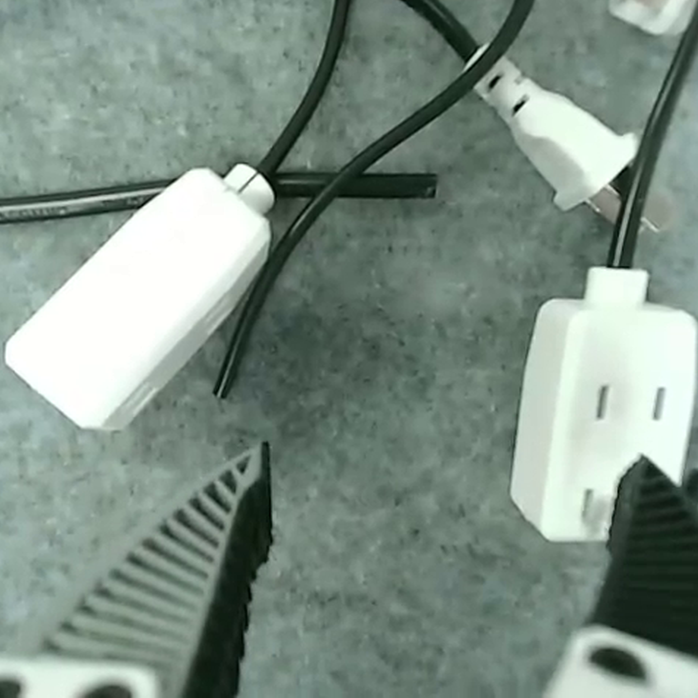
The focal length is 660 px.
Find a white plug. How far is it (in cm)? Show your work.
Position in the image: (610, 369)
Edge pixels: (590, 540), (623, 270)
Size in pixels = sqrt((623 - 590)^2 + (540 - 270)^2) = 272 px
True size: about 5.5 cm
Distance from the camera = focal length * true size / size in pixels = 660 * 5.5 / 272 = 13.3 cm
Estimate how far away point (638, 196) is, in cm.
13.5
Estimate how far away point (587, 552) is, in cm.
15.7
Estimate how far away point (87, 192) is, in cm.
13.8
